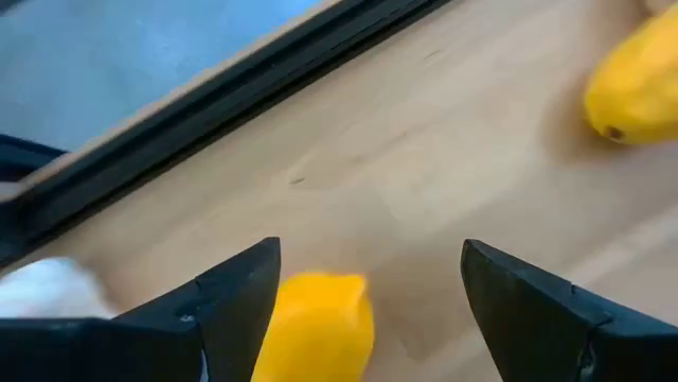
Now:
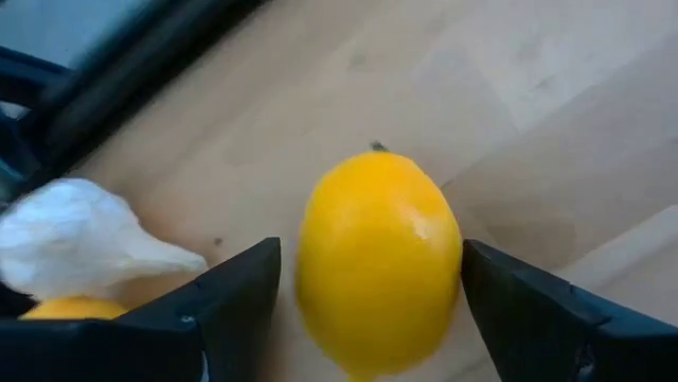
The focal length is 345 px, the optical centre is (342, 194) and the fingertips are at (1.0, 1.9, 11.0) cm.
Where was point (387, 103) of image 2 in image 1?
[319, 213]
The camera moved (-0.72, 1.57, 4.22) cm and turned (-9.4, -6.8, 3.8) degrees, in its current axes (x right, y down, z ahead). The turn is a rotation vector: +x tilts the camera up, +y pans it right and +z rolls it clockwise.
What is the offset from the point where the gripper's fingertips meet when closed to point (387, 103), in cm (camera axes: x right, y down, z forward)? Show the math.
Same point in image 1: (319, 213)
Lens distortion: small
With the camera's turn undone = (319, 213) rotated by (9.4, 6.8, -3.8) degrees = (359, 156)
Parallax in y = 156 - 103 = 53 px
Pixels from centre = 156 - 194 = -38 px
Depth = (focal length * move down - pixels from centre * move ahead) / parallax = (345 * 1.57 - (-38) * 4.22) / 53 = (541.65 - (-160.36)) / 53 = 702.01 / 53 = 13.2 cm
Right of the camera = (x - centre x) * depth / focal length = (387 - 342) * 13.2 / 345 = 1.7 cm
Down from the camera = (y - centre y) * depth / focal length = (103 - 194) * 13.2 / 345 = -3.5 cm
Offset = (right, down, depth) - fingertips = (1.7, -3.5, 13.2) - (1.0, 1.9, 11.0) = (0.7, -5.4, 2.2) cm
Would closing now pinch that exact spot? no
